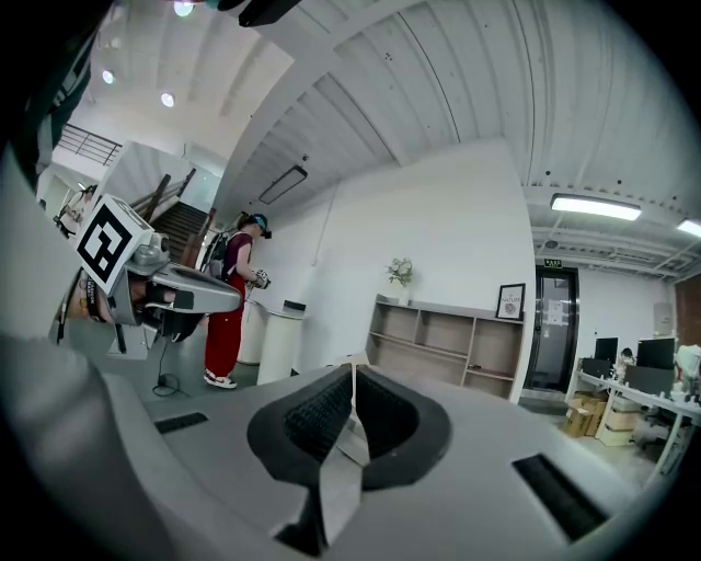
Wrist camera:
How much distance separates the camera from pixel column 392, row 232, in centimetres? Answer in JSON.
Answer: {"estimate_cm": 138.4}
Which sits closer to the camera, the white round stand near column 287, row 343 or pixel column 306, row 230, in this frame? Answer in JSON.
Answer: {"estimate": "white round stand near column 287, row 343"}
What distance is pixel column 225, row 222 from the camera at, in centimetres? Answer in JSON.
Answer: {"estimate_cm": 401.9}
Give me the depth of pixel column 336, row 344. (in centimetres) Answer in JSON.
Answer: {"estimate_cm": 141.8}
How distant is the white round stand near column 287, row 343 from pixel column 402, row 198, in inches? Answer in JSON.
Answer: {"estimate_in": 65.2}
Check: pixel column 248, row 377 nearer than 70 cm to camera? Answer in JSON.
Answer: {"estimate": false}
